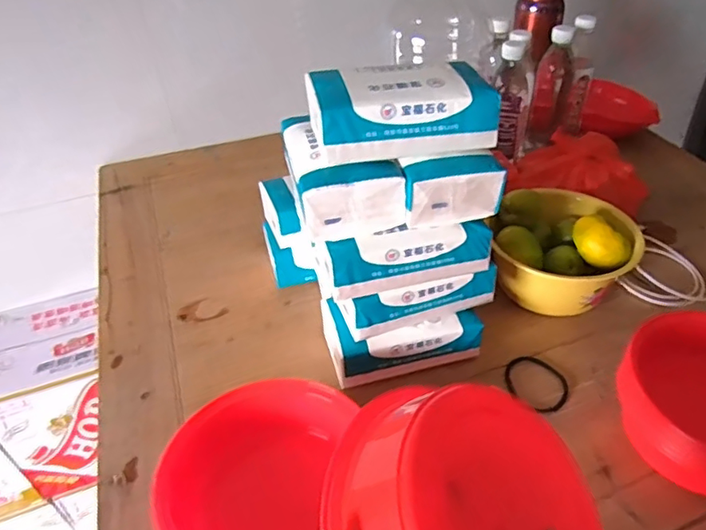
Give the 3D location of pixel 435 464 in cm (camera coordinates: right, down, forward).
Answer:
(4.1, 10.0, 27.3)

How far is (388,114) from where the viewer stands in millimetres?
458

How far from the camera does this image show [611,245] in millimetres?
613

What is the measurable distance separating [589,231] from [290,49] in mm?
787

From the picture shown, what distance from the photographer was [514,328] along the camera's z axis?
25.60 inches

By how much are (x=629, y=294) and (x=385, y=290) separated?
35.2 cm

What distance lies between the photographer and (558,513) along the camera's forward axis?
0.296 meters

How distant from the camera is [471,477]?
11.07 inches

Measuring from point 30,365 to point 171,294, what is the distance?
1.500ft

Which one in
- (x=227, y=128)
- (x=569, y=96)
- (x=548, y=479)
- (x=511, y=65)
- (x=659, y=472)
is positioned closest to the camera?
(x=548, y=479)

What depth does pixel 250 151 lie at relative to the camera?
106.0cm

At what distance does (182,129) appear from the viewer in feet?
3.344

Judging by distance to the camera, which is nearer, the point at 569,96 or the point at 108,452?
the point at 108,452

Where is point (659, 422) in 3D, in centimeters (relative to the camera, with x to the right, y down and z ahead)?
(26.0, 13.4, 45.3)

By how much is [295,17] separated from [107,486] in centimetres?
96.8

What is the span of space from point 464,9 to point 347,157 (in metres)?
0.424

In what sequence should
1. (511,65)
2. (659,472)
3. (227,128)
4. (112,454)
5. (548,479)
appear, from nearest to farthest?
(548,479), (659,472), (112,454), (511,65), (227,128)

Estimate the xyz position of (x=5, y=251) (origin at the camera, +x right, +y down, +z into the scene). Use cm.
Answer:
(-64.8, -2.5, 108.4)

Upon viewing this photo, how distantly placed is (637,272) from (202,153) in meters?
0.763

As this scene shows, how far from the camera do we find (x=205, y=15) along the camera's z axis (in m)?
1.037

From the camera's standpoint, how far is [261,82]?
1.136 meters

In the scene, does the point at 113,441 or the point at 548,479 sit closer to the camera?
the point at 548,479

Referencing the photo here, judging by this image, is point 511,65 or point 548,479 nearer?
point 548,479
